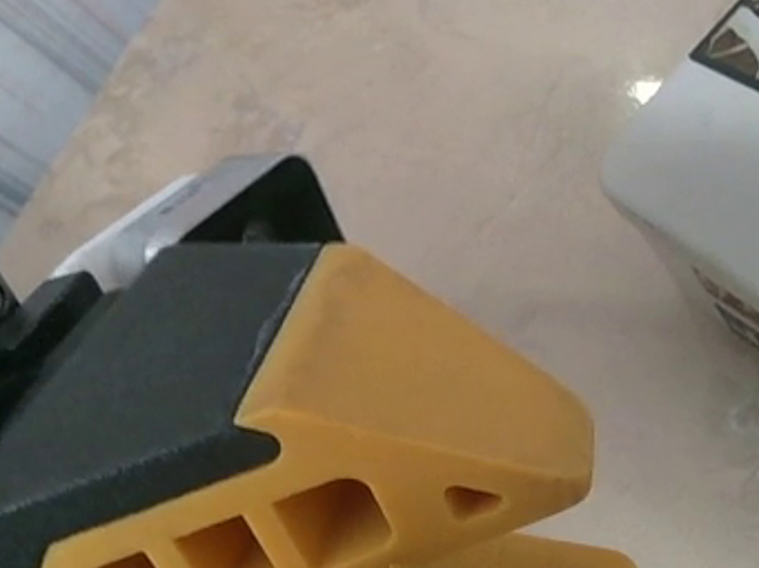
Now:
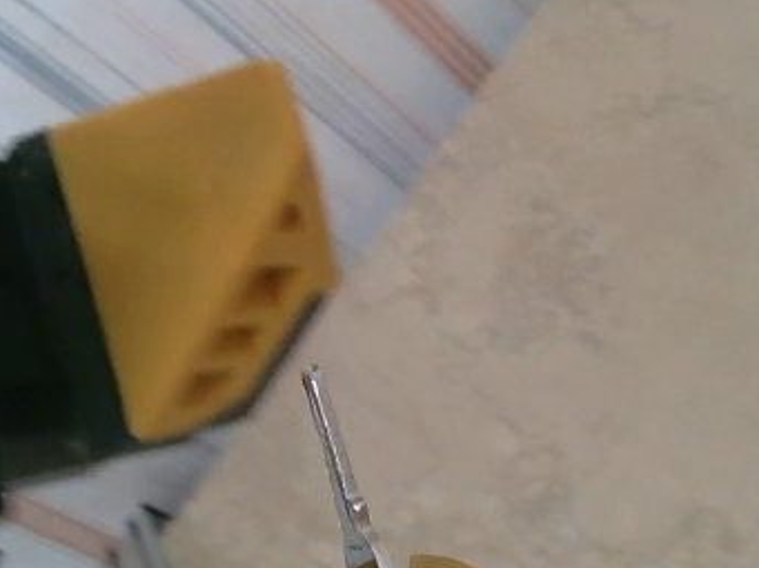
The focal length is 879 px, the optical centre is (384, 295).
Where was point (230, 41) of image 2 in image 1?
out of view
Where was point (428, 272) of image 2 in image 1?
[126, 182]
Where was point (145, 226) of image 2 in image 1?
moved
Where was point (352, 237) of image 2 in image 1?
[38, 147]
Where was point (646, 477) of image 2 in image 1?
hidden
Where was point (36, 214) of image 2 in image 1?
moved
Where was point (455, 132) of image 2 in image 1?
[146, 26]
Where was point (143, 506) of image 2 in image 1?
out of view
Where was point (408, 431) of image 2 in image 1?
hidden
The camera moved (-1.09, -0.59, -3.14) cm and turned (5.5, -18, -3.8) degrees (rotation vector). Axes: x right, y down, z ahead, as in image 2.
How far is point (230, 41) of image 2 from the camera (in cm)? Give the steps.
Match in image 1: out of view, so can't triangulate
Depth by eye ≈ 68.2 cm
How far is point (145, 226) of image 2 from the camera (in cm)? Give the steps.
Match in image 1: it moved, so can't triangulate
Depth by eye ≈ 13.9 cm
